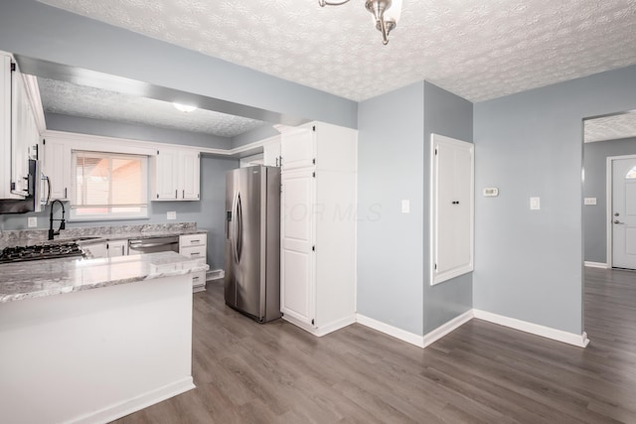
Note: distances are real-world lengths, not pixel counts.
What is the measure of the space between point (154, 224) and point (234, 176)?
76.2 inches

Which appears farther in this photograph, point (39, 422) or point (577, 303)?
point (577, 303)

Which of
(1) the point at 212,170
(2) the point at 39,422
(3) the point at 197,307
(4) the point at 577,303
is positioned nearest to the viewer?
(2) the point at 39,422

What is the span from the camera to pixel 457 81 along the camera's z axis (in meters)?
2.93

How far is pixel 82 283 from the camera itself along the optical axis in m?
1.68

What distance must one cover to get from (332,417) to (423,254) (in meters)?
1.63

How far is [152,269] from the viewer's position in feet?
6.57

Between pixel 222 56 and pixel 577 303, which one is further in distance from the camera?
pixel 577 303

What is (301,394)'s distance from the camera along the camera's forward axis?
2.18m

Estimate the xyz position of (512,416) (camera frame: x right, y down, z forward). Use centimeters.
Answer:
(126, 133, 194)

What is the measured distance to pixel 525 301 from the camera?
3248mm

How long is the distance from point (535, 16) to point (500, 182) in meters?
1.93

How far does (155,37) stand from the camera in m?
2.12

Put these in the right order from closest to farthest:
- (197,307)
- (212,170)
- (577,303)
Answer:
(577,303), (197,307), (212,170)

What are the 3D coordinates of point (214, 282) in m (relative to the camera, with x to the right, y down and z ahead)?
(-1.85, 1.26, 5.29)

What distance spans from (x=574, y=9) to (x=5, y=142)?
3445 mm

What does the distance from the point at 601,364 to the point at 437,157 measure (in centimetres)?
227

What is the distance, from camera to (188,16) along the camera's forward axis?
1.88 meters

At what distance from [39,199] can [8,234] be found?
1.85 m

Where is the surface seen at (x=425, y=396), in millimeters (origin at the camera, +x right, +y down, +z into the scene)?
(778, 1333, 2145)

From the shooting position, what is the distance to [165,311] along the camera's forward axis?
212 cm

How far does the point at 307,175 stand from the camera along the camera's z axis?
3.26 m
